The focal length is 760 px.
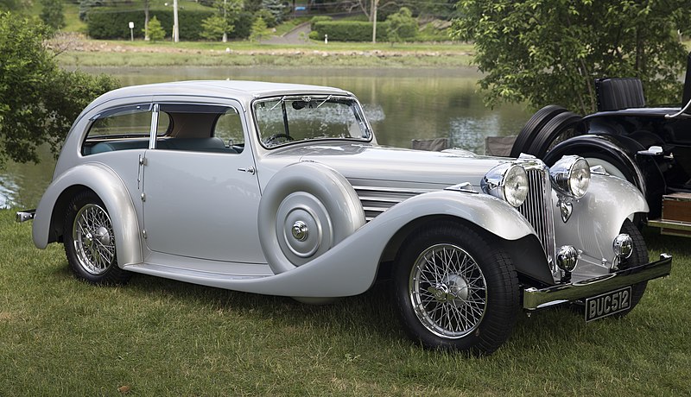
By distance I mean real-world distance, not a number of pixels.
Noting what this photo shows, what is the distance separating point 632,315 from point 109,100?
4537 mm

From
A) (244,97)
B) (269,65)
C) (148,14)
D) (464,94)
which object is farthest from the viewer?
(148,14)

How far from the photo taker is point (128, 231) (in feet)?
19.6

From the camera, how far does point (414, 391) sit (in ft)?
13.6

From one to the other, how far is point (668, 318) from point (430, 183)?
2021 millimetres

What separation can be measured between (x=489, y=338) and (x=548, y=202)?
1.05 metres

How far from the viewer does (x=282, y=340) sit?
498 centimetres

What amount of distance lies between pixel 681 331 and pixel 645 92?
10.9 metres

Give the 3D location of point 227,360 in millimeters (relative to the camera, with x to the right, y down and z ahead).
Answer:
(-720, 990, 4621)

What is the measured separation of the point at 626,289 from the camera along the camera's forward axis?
4.80 metres

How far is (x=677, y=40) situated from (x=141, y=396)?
1414 centimetres

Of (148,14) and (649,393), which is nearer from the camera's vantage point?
(649,393)

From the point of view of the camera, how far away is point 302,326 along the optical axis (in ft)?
17.2

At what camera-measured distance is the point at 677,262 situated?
7.13 metres

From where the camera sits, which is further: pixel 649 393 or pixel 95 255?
pixel 95 255

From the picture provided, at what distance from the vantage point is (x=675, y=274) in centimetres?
669

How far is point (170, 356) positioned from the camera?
467cm

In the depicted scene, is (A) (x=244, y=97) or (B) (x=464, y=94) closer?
(A) (x=244, y=97)

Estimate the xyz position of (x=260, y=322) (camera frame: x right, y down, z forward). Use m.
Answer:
(-0.60, 0.88, 5.34)

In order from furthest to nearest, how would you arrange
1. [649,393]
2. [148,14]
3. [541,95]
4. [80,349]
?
1. [148,14]
2. [541,95]
3. [80,349]
4. [649,393]

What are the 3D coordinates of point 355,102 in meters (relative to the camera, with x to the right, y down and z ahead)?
(0.08, -0.81, 6.40)

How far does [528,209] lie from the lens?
15.8 feet

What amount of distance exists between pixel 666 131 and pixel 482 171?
12.0 ft
